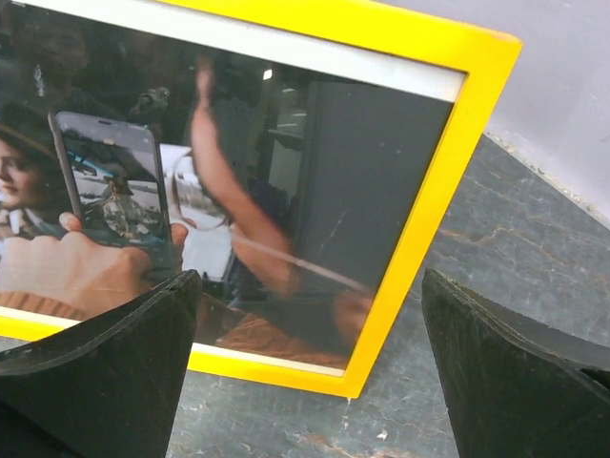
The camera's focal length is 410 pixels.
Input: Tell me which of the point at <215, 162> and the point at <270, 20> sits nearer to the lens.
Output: the point at <270, 20>
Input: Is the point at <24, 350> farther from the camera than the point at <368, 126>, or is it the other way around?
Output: the point at <368, 126>
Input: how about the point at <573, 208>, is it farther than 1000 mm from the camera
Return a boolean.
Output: false
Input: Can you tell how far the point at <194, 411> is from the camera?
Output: 395 mm
